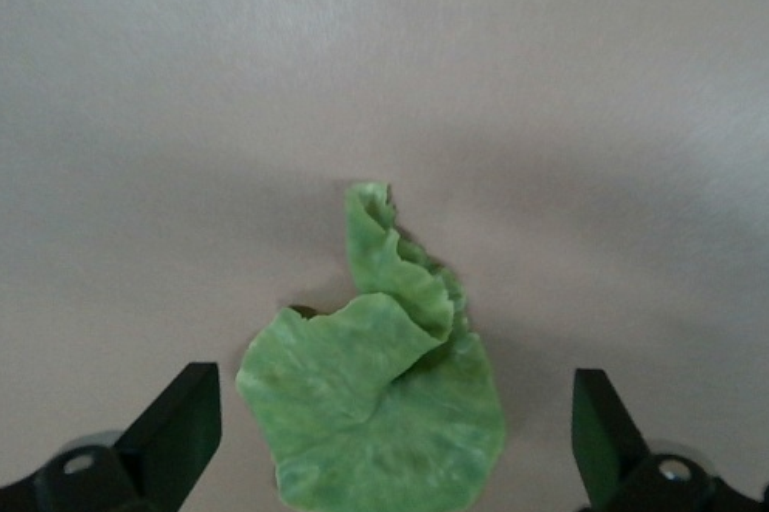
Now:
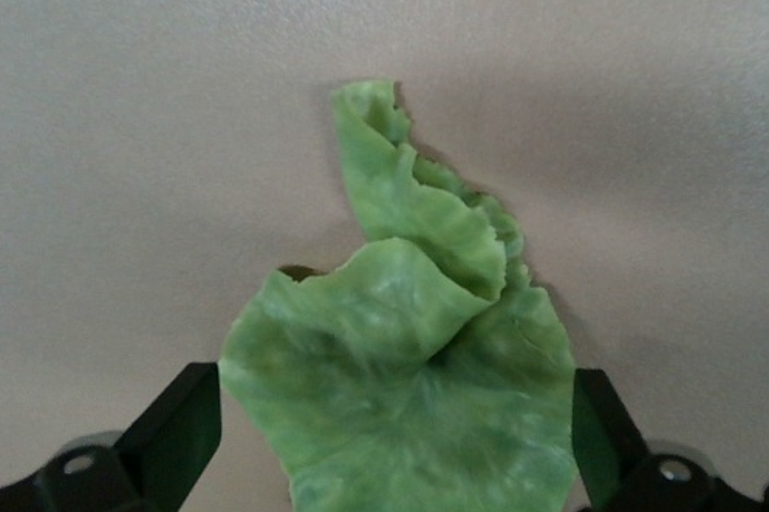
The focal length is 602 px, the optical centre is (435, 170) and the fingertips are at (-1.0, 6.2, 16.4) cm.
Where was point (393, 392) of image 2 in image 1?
[365, 401]
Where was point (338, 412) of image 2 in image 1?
[323, 414]
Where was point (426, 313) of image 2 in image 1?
[396, 346]
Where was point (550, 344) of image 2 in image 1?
[478, 373]
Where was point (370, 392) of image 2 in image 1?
[348, 401]
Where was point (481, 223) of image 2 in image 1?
[439, 287]
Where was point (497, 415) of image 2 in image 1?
[437, 423]
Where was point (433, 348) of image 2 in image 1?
[398, 371]
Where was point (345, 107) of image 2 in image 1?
[353, 202]
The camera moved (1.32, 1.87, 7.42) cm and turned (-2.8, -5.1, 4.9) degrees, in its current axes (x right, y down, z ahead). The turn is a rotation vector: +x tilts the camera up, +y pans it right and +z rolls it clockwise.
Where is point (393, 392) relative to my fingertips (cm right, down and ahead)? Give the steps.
Match in image 1: (365, 401)
Lens distortion: small
With the camera's turn undone = (365, 401) rotated by (2.8, 5.1, -4.9) degrees = (438, 370)
Disparity in x = 438 - 393 = 45 px
Pixels from centre = 438 - 435 = 3 px
Depth = (focal length · move right - pixels from centre · move ahead) / disparity = (602 · 1.32 - 3 · 7.42) / 45 = (794.64 - 22.26) / 45 = 772.38 / 45 = 17.2 cm
Right of the camera = (x - centre x) · depth / focal length = (393 - 435) · 17.2 / 602 = -1.2 cm
Down from the camera = (y - centre y) · depth / focal length = (392 - 170) · 17.2 / 602 = 6.3 cm
From the fingertips = (right, down, depth) - fingertips = (-1.2, 6.3, 17.2) - (-1.0, 6.2, 16.4) = (-0.2, 0.1, 0.8) cm
Between the fingers? maybe
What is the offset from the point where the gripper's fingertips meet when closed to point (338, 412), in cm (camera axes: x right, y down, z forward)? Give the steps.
Match in image 1: (323, 414)
Lens distortion: small
With the camera's turn undone = (323, 414) rotated by (2.8, 5.1, -4.9) degrees = (398, 384)
Disparity in x = 398 - 338 = 60 px
Pixels from centre = 398 - 435 = -37 px
Depth = (focal length · move right - pixels from centre · move ahead) / disparity = (602 · 1.32 - (-37) · 7.42) / 60 = (794.64 - (-274.54)) / 60 = 1069.18 / 60 = 17.8 cm
Right of the camera = (x - centre x) · depth / focal length = (338 - 435) · 17.8 / 602 = -2.9 cm
Down from the camera = (y - centre y) · depth / focal length = (412 - 170) · 17.8 / 602 = 7.2 cm
From the fingertips = (right, down, depth) - fingertips = (-2.9, 7.2, 17.8) - (-1.0, 6.2, 16.4) = (-1.9, 1.0, 1.4) cm
Between the fingers? maybe
